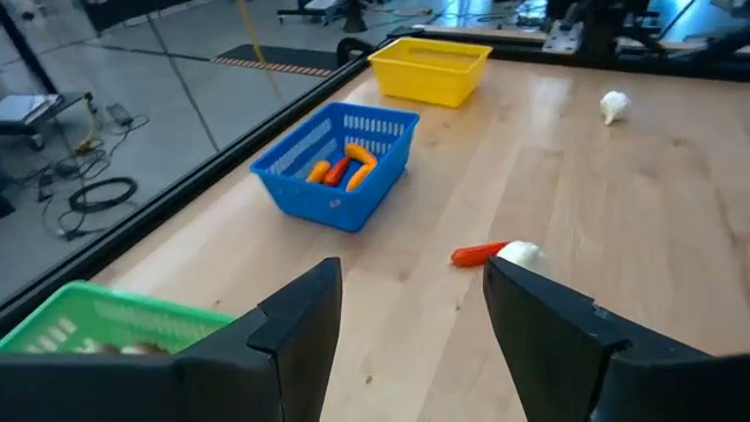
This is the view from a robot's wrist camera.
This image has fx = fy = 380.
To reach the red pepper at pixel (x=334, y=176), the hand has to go left.
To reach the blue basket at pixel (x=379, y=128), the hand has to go left.
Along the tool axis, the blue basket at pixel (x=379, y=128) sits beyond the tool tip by 0.34 meters.
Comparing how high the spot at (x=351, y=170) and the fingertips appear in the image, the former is higher.
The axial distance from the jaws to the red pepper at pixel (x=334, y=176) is 0.30 meters.
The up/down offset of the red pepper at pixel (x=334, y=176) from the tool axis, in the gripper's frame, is 0.04 meters down.
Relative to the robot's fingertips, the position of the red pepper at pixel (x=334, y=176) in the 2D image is higher.
